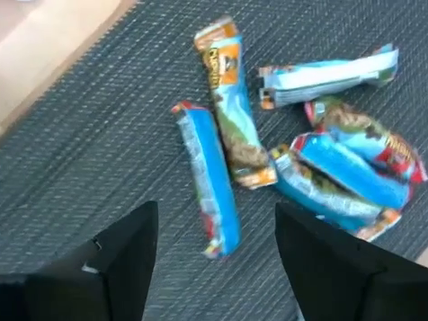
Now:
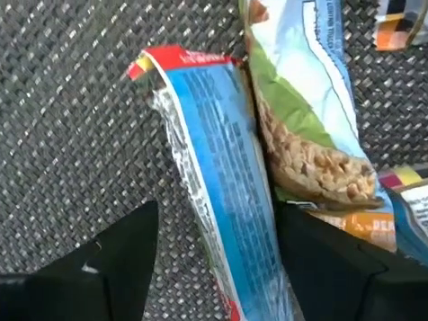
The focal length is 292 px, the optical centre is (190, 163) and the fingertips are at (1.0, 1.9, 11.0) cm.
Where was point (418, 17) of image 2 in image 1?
[274, 97]
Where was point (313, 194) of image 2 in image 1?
[246, 163]
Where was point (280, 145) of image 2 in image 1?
[231, 145]
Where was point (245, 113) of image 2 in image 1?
[214, 129]
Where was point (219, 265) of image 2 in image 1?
[206, 197]
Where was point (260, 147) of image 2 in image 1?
[222, 147]
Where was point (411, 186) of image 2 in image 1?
[277, 158]
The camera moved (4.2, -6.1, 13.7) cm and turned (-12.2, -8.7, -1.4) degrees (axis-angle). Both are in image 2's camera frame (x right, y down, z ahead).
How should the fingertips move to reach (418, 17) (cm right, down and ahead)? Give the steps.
Match in image 1: (274, 97)
Lens distortion: small
Without the rotation = (274, 97) rotated by (12.2, 8.7, 1.4) degrees = (336, 24)
Parallax in x = 336 - 418 = -82 px
Pixels from centre = 336 - 190 = 146 px
Depth = (focal length · move right - pixels from centre · move ahead) / parallax = (292 · 4.2 - 146 · 13.7) / (-82) = (1226.4 - 2000.2) / (-82) = -773.8 / (-82) = 9.4 cm
Right of the camera = (x - centre x) · depth / focal length = (418 - 190) · 9.4 / 292 = 7.3 cm
Down from the camera = (y - centre y) · depth / focal length = (17 - 163) · 9.4 / 292 = -4.7 cm
From the fingertips = (right, down, depth) - fingertips = (7.3, -4.7, 9.4) - (1.0, 1.9, 11.0) = (6.3, -6.6, -1.6) cm
If I closed now, would that point be between the fingertips? no
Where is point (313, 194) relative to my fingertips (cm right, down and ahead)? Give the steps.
Match in image 1: (246, 163)
Lens distortion: small
Without the rotation = (246, 163) rotated by (12.2, 8.7, 1.4) degrees = (297, 100)
Parallax in y = 100 - 194 = -94 px
Pixels from centre = 100 - 163 = -63 px
Depth = (focal length · move down - pixels from centre · move ahead) / parallax = (292 · (-6.1) - (-63) · 13.7) / (-94) = (-1781.2 - (-863.1)) / (-94) = -918.1 / (-94) = 9.8 cm
Right of the camera = (x - centre x) · depth / focal length = (313 - 190) · 9.8 / 292 = 4.1 cm
Down from the camera = (y - centre y) · depth / focal length = (194 - 163) · 9.8 / 292 = 1.0 cm
From the fingertips = (right, down, depth) - fingertips = (4.1, 1.0, 9.8) - (1.0, 1.9, 11.0) = (3.1, -0.9, -1.2) cm
If I closed now, would that point be between the fingertips? maybe
